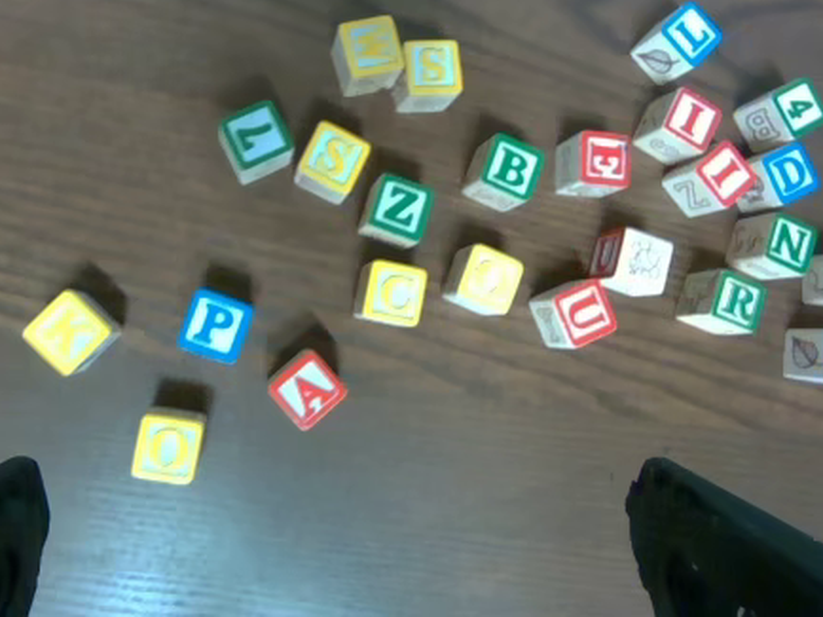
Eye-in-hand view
In the left-right direction, the white picture cube seen at (628, 264) is displaced from the claw by 0.16 meters right.
The white picture cube seen at (628, 264) lies ahead of the gripper tips, along the gripper axis, by 0.24 meters.
To bring the tool in line with the yellow block seen at (165, 448), nudge it left.
The forward distance from the fingertips along the gripper's pointing direction to the yellow block seen at (165, 448) is 0.16 meters.
